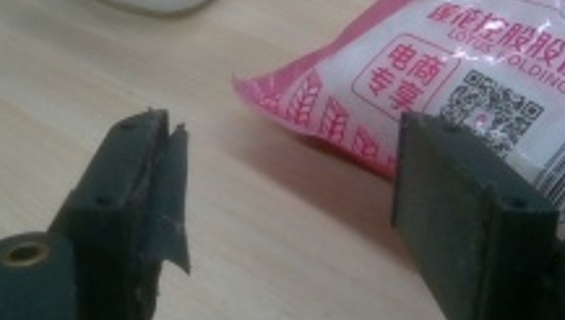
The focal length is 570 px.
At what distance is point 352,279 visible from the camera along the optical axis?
169 mm

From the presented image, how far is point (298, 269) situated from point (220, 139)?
56 millimetres

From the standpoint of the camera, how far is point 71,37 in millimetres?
235

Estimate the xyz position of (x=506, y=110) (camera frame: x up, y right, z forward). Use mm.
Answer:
(13, 56, 147)

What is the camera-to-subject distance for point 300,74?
0.185 meters

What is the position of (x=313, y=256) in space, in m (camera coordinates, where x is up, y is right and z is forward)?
(-0.028, 0.009, 0.174)

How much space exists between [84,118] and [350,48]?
102 mm

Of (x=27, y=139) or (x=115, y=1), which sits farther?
(x=115, y=1)

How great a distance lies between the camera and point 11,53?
23.0 centimetres

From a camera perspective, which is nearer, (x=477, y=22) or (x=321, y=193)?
(x=477, y=22)

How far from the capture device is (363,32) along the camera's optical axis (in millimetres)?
181

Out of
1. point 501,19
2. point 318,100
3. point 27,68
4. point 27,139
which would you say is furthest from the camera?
point 27,68

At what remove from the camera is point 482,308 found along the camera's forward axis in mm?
78

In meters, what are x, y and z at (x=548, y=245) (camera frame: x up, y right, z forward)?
(-0.011, 0.033, 0.075)

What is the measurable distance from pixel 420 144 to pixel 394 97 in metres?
0.069

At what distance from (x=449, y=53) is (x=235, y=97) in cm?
8.3

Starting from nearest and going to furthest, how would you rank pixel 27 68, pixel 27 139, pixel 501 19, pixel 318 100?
pixel 501 19, pixel 318 100, pixel 27 139, pixel 27 68

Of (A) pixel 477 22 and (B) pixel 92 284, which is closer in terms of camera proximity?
(B) pixel 92 284

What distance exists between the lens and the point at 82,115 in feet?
0.684

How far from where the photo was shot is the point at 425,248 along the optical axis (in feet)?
0.313

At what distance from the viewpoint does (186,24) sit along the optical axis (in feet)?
0.787

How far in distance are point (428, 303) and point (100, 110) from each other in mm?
132

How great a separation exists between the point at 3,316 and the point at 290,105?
0.458 ft
